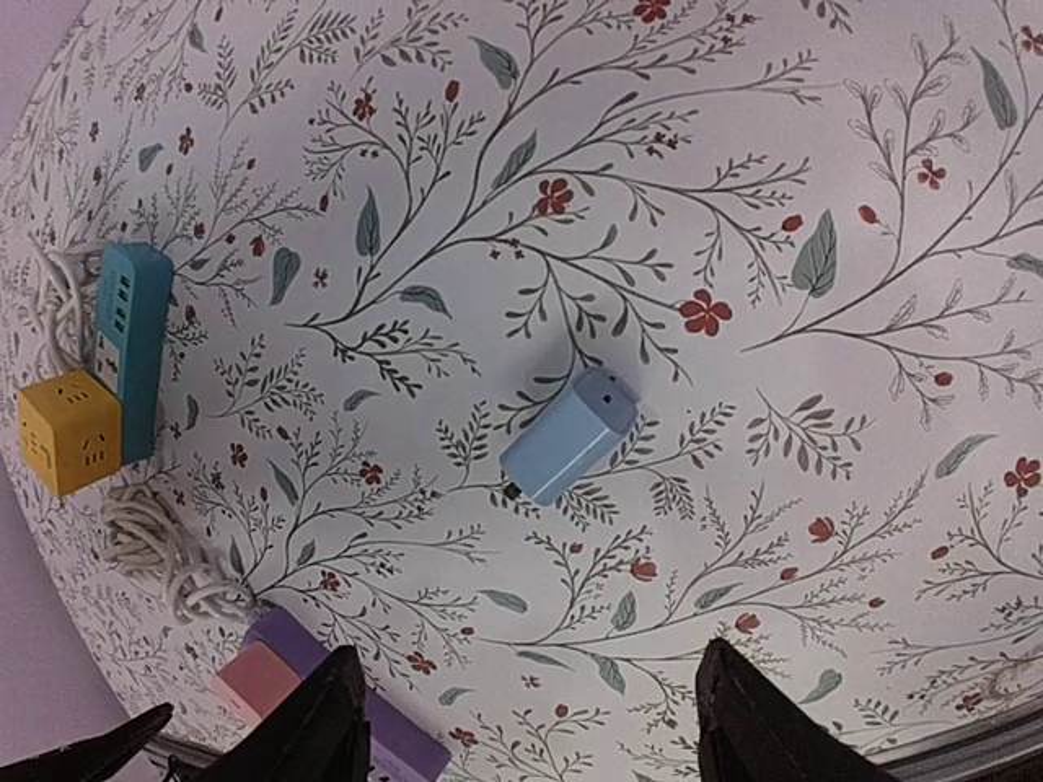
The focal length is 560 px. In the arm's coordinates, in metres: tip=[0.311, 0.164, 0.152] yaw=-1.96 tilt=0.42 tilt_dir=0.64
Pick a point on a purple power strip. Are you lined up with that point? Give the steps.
Purple power strip: pixel (408, 756)
Going straight down, the gripper lands at: (650, 442)
Error right in the image ~ -0.130 m
Error up in the image ~ -0.219 m
Image right, in the arm's axes = (cos(yaw), sin(yaw)) = (cos(-1.96), sin(-1.96)) = (-0.379, -0.925)
Image up, in the arm's axes = (-sin(yaw), cos(yaw)) = (0.925, -0.379)
Move = error right * image right + error up * image up = -0.130 * (-0.379, -0.925) + (-0.219) * (0.925, -0.379) = (-0.153, 0.203) m
Target = tip + move = (0.311, 0.164) + (-0.153, 0.203) = (0.158, 0.367) m
Length of the move = sqrt((-0.153)**2 + 0.203**2) = 0.254 m
Lined up (within 0.02 m)? 0.254 >= 0.02, so no
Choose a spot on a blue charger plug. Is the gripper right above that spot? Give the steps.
Blue charger plug: pixel (592, 416)
Going straight down, the gripper lands at: (650, 442)
Error right in the image ~ -0.015 m
Error up in the image ~ 0.022 m
Image right, in the arm's axes = (cos(yaw), sin(yaw)) = (cos(-1.96), sin(-1.96)) = (-0.379, -0.925)
Image up, in the arm's axes = (-sin(yaw), cos(yaw)) = (0.925, -0.379)
Move = error right * image right + error up * image up = -0.015 * (-0.379, -0.925) + 0.022 * (0.925, -0.379) = (0.026, 0.006) m
Target = tip + move = (0.311, 0.164) + (0.026, 0.006) = (0.337, 0.170) m
Length of the move = sqrt(0.026**2 + 0.006**2) = 0.027 m
Lined up (within 0.02 m)? 0.027 >= 0.02, so no
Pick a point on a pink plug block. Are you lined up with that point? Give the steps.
Pink plug block: pixel (255, 683)
Going straight down, the gripper lands at: (650, 442)
Error right in the image ~ -0.209 m
Error up in the image ~ -0.159 m
Image right, in the arm's axes = (cos(yaw), sin(yaw)) = (cos(-1.96), sin(-1.96)) = (-0.379, -0.925)
Image up, in the arm's axes = (-sin(yaw), cos(yaw)) = (0.925, -0.379)
Move = error right * image right + error up * image up = -0.209 * (-0.379, -0.925) + (-0.159) * (0.925, -0.379) = (-0.068, 0.254) m
Target = tip + move = (0.311, 0.164) + (-0.068, 0.254) = (0.243, 0.418) m
Length of the move = sqrt((-0.068)**2 + 0.254**2) = 0.263 m
Lined up (within 0.02 m)? 0.263 >= 0.02, so no
